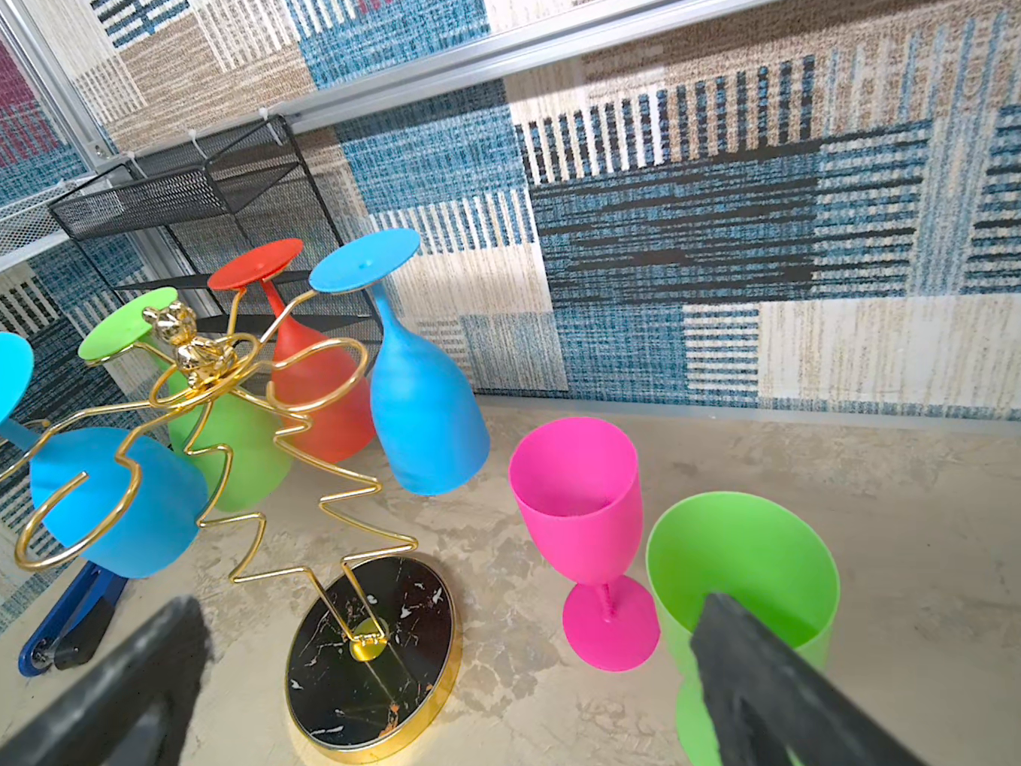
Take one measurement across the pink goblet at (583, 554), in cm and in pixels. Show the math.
True span ≈ 18.6 cm
Endpoints: (567, 419), (598, 667)
Apparent span = √((598 − 567)² + (667 − 419)²) = 250 px
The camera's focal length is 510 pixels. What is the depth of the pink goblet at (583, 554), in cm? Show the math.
Distance from the camera = focal length × true span ÷ apparent span = 510 × 18.6 ÷ 250 = 37.9 cm
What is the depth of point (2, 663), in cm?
57.2
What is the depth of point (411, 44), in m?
0.497
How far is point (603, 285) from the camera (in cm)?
56.4
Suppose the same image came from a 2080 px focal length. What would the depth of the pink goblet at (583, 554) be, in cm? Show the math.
Distance from the camera = focal length × true span ÷ apparent span = 2080 × 18.6 ÷ 250 = 154.8 cm
